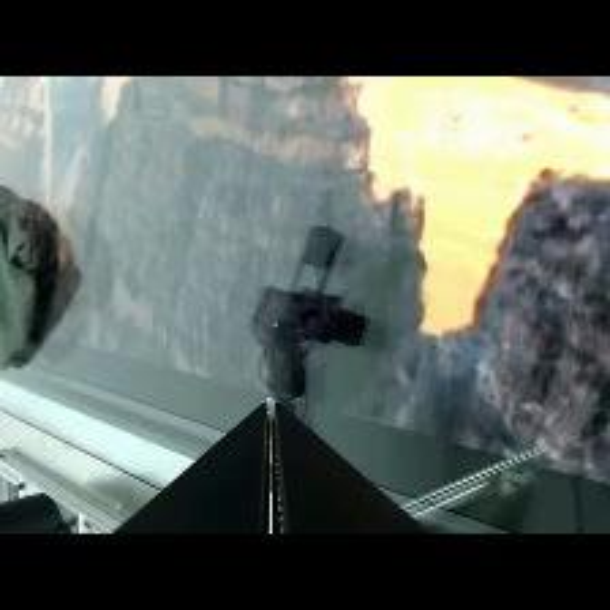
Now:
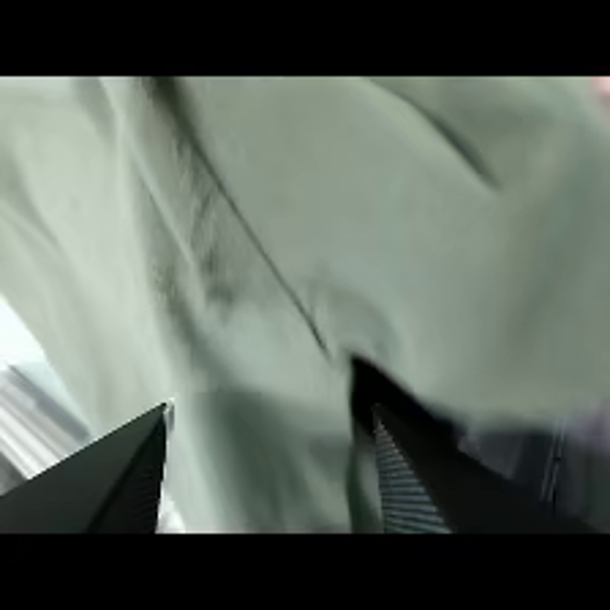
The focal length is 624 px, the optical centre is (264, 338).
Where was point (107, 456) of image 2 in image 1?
on the gripper
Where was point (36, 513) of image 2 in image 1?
on the gripper
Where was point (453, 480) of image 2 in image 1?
on the gripper
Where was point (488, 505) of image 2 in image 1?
on the gripper
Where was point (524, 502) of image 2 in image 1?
on the gripper
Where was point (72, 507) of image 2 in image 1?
on the gripper
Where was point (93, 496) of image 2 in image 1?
on the gripper
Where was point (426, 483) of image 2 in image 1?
on the gripper
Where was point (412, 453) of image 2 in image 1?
on the gripper
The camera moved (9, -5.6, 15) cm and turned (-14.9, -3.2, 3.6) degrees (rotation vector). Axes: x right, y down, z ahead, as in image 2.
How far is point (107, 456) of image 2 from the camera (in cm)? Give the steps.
Match in image 1: it moves with the camera, so can't triangulate
Estimated depth ≈ 15.3 cm
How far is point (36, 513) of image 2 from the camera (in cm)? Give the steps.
Match in image 1: it moves with the camera, so can't triangulate
Estimated depth ≈ 12.7 cm
